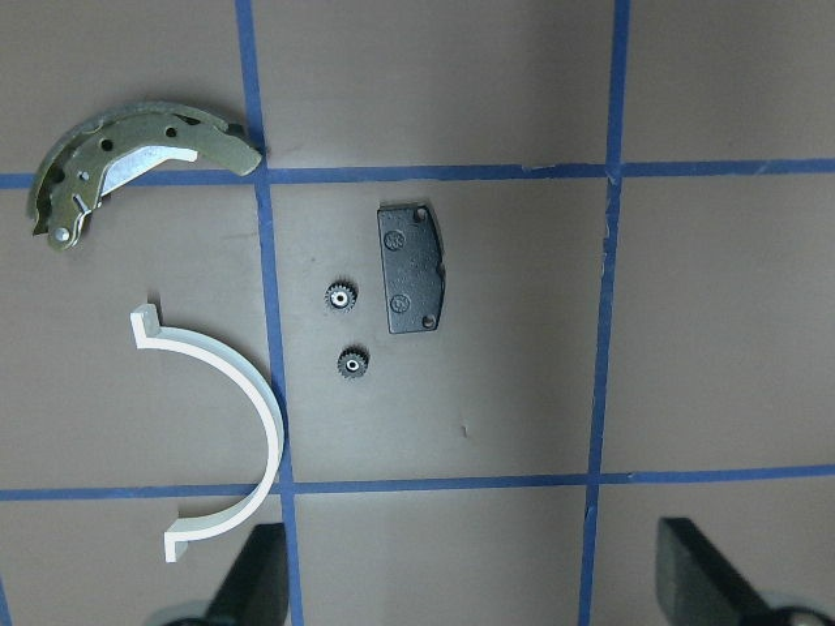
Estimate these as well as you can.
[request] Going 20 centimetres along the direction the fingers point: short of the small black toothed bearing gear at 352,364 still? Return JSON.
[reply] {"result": true}
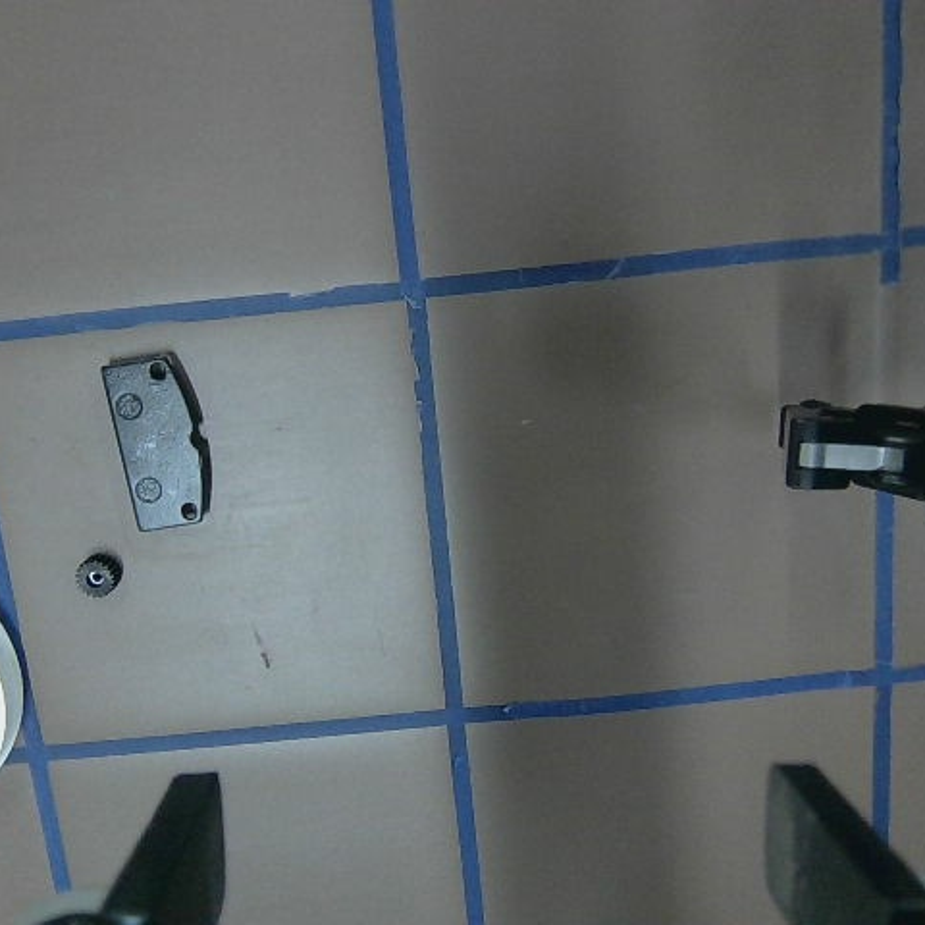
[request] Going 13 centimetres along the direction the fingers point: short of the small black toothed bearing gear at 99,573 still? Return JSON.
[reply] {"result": true}
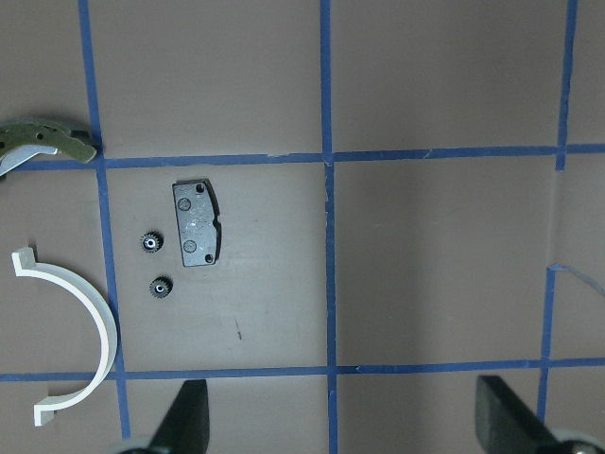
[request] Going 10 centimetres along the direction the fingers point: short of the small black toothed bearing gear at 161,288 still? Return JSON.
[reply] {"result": true}
